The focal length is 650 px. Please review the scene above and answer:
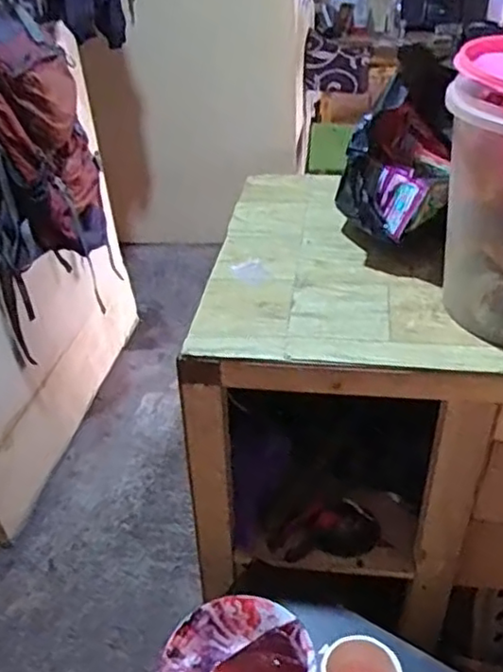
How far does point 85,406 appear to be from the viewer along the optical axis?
7.575ft

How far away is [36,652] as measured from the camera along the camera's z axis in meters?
1.573

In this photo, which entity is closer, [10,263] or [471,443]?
[471,443]

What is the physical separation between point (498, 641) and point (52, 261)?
1414mm

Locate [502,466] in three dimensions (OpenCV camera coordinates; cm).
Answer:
(28.0, 14.5, 72.9)

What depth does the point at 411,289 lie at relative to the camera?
2.610 feet

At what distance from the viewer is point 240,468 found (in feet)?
2.856

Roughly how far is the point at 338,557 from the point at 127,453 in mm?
1374

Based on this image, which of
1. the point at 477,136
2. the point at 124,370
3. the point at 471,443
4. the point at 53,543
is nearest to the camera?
the point at 477,136

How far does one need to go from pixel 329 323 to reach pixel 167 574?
1.233 m

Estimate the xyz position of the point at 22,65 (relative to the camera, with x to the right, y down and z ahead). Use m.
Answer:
(-0.546, -0.640, 1.583)

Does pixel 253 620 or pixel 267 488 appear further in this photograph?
pixel 267 488

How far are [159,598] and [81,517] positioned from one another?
14.72 inches

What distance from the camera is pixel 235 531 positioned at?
859 millimetres

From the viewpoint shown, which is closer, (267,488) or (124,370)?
(267,488)

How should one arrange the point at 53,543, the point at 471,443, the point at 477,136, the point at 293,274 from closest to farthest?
the point at 477,136
the point at 471,443
the point at 293,274
the point at 53,543

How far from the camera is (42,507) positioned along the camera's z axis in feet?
6.361

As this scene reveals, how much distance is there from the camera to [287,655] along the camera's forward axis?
2.066 feet

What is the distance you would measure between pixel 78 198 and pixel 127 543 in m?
0.975

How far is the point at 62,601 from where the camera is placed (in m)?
1.675

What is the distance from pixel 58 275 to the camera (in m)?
1.888

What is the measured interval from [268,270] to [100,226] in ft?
3.874

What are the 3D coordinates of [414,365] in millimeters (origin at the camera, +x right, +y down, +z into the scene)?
(167, 31, 676)
